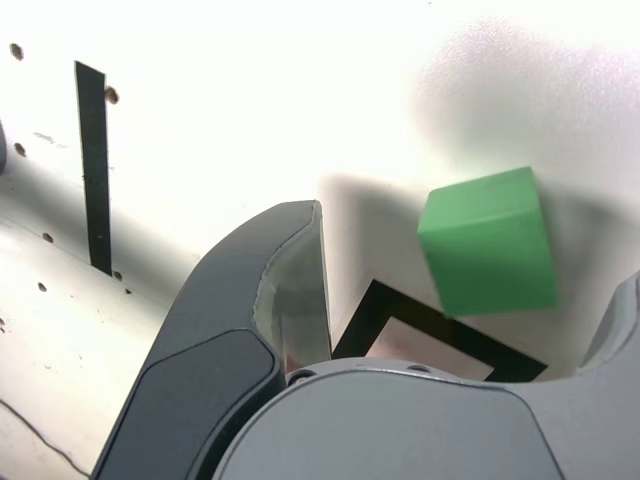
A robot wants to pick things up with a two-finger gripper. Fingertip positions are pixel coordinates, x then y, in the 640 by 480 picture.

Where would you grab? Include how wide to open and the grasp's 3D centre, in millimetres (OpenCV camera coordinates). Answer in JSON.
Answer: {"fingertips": [[413, 244], [576, 215]], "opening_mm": 63, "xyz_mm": [71, -4, 161]}

